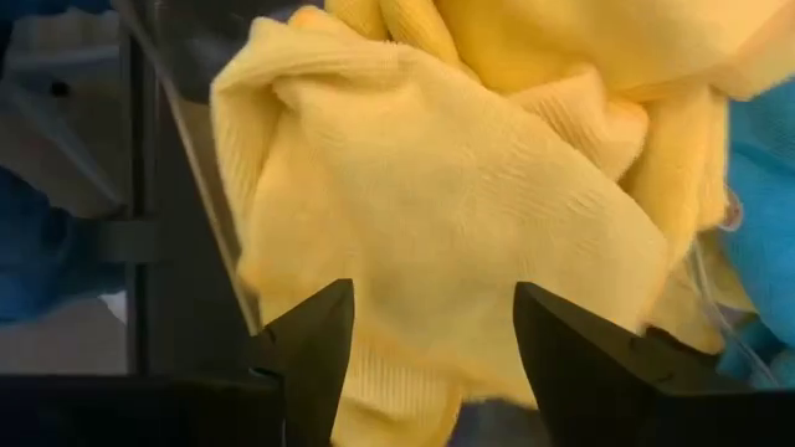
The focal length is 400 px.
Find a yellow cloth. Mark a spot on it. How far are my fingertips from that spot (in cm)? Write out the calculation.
Where the fingertips would meet: pixel (438, 294), depth ≈ 10.9 cm
Yellow cloth: pixel (426, 157), depth ≈ 11.2 cm
Ahead = object depth − fingertip depth = 11.2 − 10.9 = 0.3 cm
Right of the fingertips ≈ -0.3 cm
Down from the fingertips ≈ -3.8 cm
Distance = √(ahead² + right² + down²) = √(0.3² + (-0.3)² + (-3.8)²) = 3.8 cm
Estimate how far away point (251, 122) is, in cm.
11.8
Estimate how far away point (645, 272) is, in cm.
12.0
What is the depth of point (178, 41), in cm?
22.2
